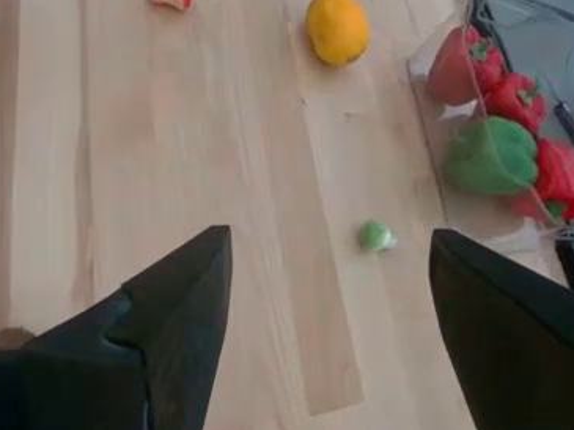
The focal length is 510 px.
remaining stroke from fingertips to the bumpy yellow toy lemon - 0.398 m
